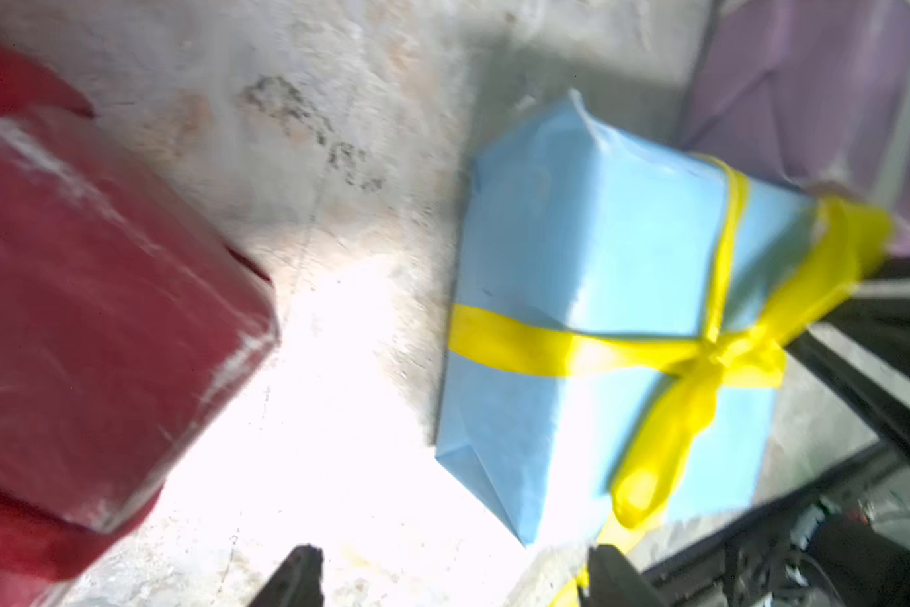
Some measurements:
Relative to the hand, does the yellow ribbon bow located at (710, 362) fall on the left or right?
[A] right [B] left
[A] right
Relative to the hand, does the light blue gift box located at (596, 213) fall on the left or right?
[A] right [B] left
[A] right
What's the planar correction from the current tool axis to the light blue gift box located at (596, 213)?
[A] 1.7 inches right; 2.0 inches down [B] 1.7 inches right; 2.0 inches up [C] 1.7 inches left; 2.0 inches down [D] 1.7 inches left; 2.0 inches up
[B] 1.7 inches right; 2.0 inches up
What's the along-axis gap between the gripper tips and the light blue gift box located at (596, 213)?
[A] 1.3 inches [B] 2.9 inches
[B] 2.9 inches
